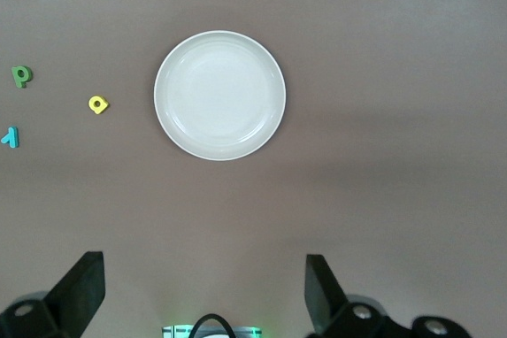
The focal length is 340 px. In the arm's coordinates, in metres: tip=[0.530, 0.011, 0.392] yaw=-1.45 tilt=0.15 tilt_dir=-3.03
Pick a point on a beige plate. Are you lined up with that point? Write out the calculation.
Beige plate: at (219, 95)
Going straight down, the gripper lands at: (221, 108)
Error right in the image ~ -0.002 m
Error up in the image ~ 0.021 m
Image right, in the arm's axes = (cos(yaw), sin(yaw)) = (cos(-1.45), sin(-1.45)) = (0.121, -0.993)
Image up, in the arm's axes = (-sin(yaw), cos(yaw)) = (0.993, 0.121)
Move = error right * image right + error up * image up = -0.002 * (0.121, -0.993) + 0.021 * (0.993, 0.121) = (0.021, 0.005) m
Goal = tip + move = (0.530, 0.011) + (0.021, 0.005) = (0.551, 0.016) m
Distance to move = sqrt(0.021**2 + 0.005**2) = 0.022 m
Lined up (within 0.02 m)? 0.022 >= 0.02, so no
